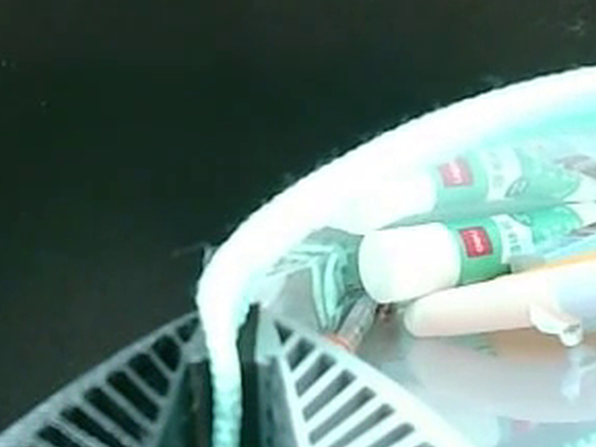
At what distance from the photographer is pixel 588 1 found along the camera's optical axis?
289 mm

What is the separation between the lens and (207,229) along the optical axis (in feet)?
1.024

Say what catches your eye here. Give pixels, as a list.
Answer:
- glue stick [481, 244]

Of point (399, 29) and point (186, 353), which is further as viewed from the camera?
point (399, 29)

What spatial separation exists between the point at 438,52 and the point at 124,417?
0.211 m

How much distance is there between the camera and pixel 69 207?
1.080 feet

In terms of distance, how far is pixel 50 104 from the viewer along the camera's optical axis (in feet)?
1.110

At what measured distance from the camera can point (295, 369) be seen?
0.126 meters

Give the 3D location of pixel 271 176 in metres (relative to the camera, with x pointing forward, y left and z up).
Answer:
(0.310, 0.009, 0.016)

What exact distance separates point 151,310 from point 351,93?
9.8 centimetres

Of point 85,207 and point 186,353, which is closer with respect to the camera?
point 186,353

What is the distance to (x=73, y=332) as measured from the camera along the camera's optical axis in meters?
0.320

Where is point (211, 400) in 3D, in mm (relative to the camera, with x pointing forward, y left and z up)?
(136, 13, -26)

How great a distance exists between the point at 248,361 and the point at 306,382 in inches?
0.54

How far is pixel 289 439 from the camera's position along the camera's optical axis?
0.111 meters

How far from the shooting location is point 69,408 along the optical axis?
4.64 inches

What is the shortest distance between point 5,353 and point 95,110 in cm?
9.0
